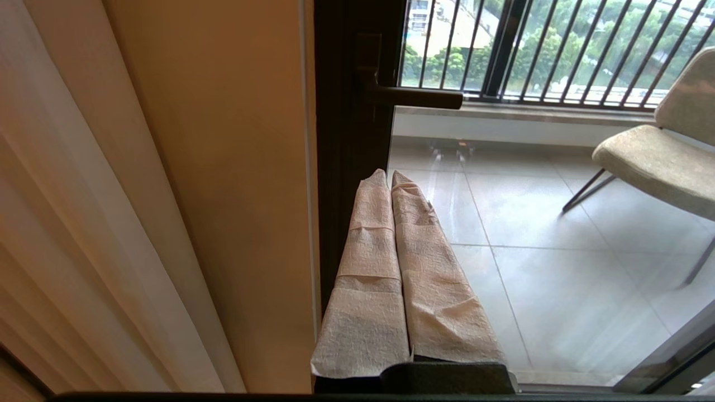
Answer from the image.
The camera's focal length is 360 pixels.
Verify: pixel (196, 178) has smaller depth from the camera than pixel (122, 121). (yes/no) no
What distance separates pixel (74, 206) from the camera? 347 mm.
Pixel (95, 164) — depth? Approximately 350 mm.
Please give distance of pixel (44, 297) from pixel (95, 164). Straight line: 156 mm.
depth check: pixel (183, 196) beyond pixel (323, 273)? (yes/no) no
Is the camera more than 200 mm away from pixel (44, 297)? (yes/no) yes
